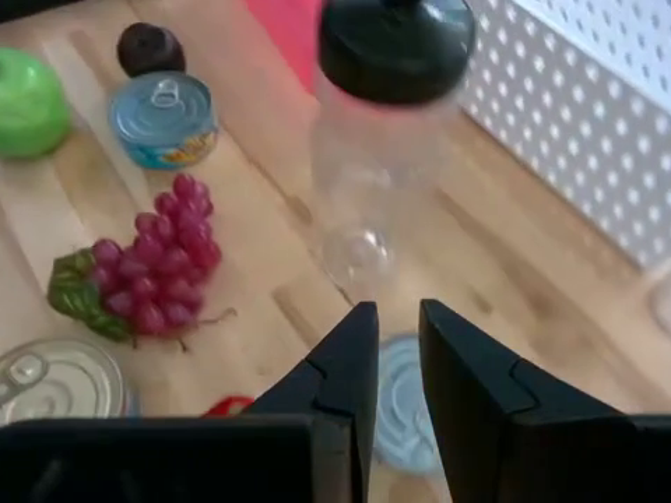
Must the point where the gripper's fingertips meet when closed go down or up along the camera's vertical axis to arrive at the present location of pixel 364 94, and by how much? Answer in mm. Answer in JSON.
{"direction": "up", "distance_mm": 81}

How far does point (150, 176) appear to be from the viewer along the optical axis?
0.393 meters

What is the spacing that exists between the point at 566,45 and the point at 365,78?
22.6 cm

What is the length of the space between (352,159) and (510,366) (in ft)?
0.531

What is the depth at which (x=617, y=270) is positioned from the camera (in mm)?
363

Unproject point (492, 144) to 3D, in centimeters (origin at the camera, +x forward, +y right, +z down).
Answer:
(42.5, 15.0, -10.2)

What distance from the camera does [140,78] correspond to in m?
0.396

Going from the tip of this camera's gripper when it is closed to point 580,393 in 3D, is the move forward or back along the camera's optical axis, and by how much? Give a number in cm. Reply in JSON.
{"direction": "back", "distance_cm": 4.6}

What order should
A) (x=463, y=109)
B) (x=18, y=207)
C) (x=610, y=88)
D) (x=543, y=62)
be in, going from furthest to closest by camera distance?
(x=463, y=109), (x=18, y=207), (x=543, y=62), (x=610, y=88)

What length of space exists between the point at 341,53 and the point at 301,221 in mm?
209

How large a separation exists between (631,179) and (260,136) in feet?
1.016

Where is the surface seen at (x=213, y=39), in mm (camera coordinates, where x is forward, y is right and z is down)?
(483, -128, -222)

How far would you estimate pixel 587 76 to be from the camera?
31.6cm

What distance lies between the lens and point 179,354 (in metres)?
0.319

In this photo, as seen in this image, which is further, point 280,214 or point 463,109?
point 463,109

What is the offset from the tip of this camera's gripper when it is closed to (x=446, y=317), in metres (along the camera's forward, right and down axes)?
(-0.015, 0.006, -0.004)

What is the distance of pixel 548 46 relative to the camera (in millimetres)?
331

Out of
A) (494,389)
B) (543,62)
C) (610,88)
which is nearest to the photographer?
(494,389)

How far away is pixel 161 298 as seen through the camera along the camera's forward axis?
308 mm

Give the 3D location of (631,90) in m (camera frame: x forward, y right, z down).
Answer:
(0.296, 0.202, -0.110)

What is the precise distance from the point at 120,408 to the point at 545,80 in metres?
0.373

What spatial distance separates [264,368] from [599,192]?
0.973 feet

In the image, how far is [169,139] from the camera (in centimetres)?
37.3

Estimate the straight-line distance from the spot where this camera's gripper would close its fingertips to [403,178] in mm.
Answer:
130

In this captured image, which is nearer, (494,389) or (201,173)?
(494,389)

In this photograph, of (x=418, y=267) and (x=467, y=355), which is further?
(x=418, y=267)

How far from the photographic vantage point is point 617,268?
36.3cm
